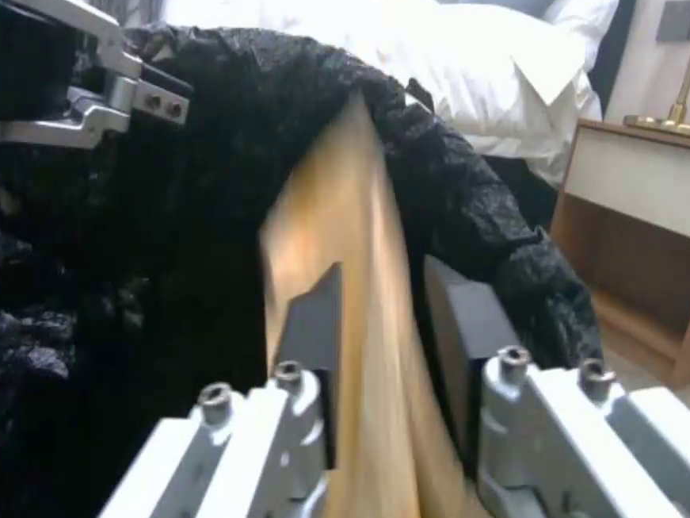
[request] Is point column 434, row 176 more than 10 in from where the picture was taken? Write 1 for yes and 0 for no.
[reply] 0
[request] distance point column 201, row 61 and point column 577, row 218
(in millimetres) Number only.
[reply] 1293
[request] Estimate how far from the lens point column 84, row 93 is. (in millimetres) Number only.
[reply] 158
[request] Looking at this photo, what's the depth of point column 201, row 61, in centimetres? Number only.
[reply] 18.9
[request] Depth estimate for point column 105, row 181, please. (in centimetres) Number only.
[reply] 18.6
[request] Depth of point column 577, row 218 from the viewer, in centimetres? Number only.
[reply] 120.2
